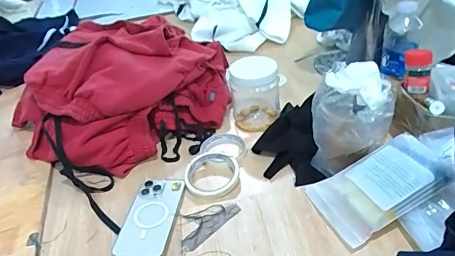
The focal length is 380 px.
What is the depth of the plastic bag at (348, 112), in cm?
55.4
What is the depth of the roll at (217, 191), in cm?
66.1
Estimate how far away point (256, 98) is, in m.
0.72
